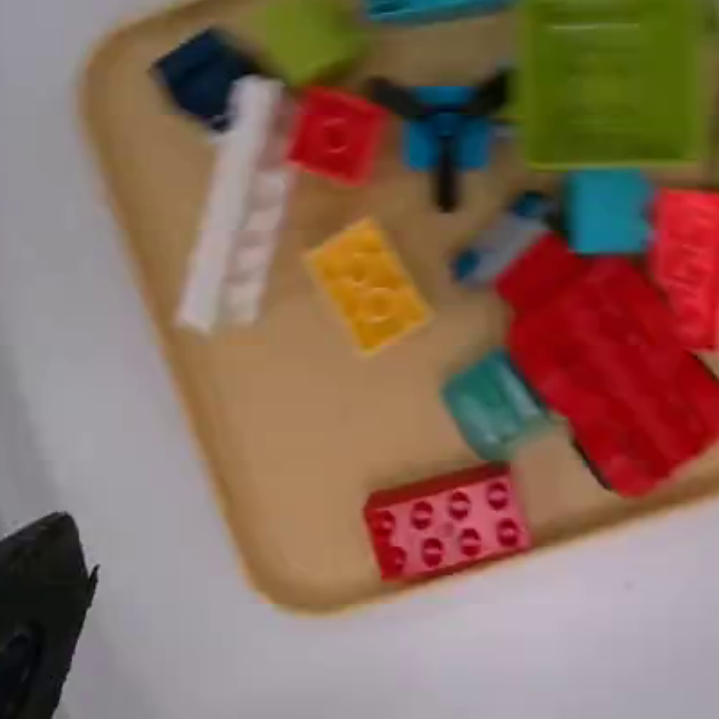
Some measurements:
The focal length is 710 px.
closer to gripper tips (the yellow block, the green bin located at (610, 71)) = the yellow block
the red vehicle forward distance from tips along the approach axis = 15.6 centimetres
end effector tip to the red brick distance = 20.2 centimetres
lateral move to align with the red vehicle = 7.6 centimetres right
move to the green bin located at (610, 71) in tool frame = 6.9 centimetres right, 3.2 centimetres up, 20.5 centimetres forward
